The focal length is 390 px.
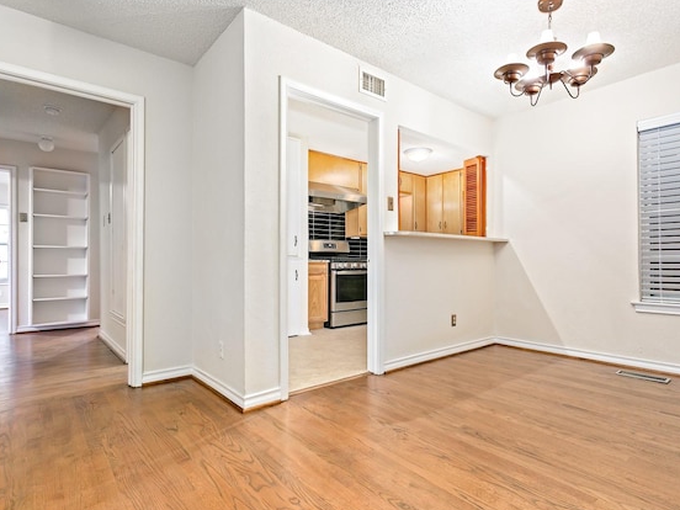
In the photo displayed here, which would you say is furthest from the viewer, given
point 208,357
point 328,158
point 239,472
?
point 328,158

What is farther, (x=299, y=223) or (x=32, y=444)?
(x=299, y=223)

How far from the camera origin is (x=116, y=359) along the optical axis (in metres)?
3.80

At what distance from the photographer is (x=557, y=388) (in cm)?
277

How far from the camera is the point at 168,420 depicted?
2312 mm

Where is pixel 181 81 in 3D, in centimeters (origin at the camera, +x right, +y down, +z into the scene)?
(-127, -139, 320)

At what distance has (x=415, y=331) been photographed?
348 cm

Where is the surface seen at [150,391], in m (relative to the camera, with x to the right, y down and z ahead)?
(-1.35, 0.98, 2.86)

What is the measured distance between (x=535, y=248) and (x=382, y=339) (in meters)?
2.04

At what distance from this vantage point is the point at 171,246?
3.15 meters

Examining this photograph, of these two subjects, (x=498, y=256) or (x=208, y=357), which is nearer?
(x=208, y=357)

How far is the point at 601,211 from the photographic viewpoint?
3.50m

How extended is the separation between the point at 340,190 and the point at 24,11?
3.63m

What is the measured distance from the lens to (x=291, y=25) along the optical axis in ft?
8.76

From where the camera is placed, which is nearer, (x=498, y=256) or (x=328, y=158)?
(x=498, y=256)

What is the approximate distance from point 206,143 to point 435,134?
210 cm

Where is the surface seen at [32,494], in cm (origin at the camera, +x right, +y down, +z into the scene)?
(-123, 96, 162)

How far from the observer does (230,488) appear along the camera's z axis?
1621 millimetres

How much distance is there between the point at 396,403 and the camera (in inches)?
99.4

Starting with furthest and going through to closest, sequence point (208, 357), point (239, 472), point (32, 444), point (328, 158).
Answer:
point (328, 158)
point (208, 357)
point (32, 444)
point (239, 472)

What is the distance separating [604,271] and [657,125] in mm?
1322

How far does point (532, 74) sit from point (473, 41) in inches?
32.1

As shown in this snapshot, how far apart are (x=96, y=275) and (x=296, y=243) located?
3272 mm
